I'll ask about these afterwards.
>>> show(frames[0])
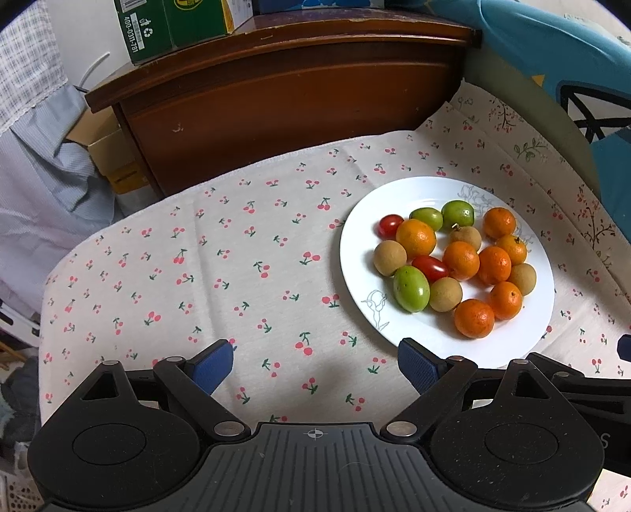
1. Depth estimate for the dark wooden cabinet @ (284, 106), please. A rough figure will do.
The depth is 32cm.
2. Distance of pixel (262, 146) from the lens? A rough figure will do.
Approximately 36cm.
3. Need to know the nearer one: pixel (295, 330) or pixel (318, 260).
Pixel (295, 330) is closest.
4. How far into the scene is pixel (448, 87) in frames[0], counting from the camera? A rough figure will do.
Depth: 32cm.
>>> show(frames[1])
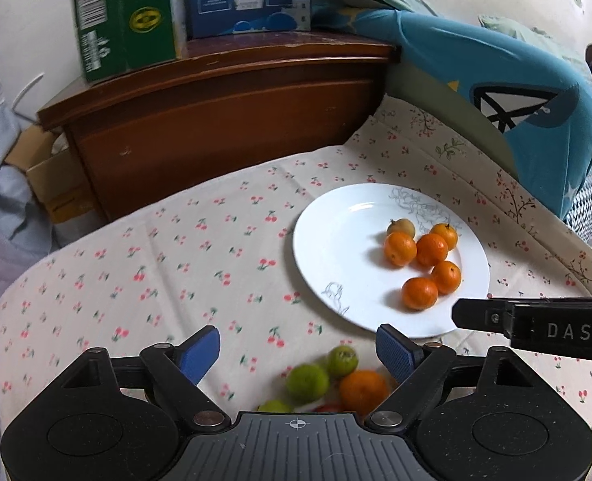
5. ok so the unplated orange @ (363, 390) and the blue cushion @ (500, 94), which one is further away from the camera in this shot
The more distant is the blue cushion.
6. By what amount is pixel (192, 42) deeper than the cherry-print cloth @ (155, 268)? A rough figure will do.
Pixel (192, 42) sits 15cm further back.
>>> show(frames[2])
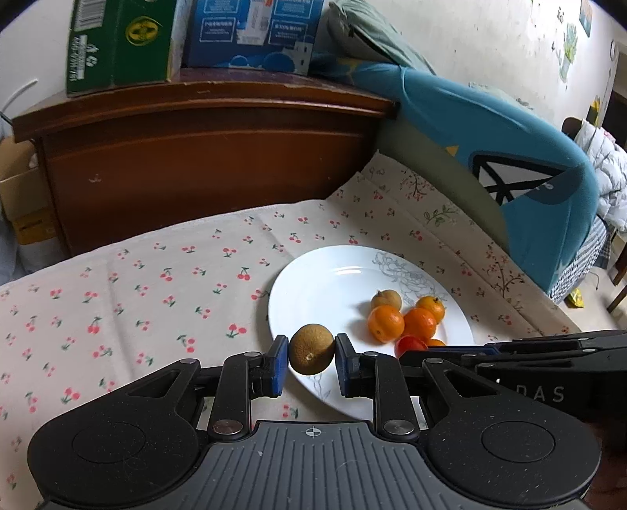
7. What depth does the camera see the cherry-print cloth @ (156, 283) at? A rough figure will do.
It's roughly 25cm from the lens.
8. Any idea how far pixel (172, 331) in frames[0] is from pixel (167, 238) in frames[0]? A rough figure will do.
Just about 11cm.
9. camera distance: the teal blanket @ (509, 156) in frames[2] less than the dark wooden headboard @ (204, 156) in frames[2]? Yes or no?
yes
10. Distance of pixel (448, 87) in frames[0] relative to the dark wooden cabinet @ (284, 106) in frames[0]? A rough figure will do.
Close to 23cm.
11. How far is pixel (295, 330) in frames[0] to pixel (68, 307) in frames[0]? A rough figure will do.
I'd say 26cm.
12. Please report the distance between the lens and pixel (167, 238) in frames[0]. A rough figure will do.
Maybe 28cm.
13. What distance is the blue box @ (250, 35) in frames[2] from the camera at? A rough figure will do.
Looks like 39cm.
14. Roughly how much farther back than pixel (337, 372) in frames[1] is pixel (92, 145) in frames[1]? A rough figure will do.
11cm more distance.
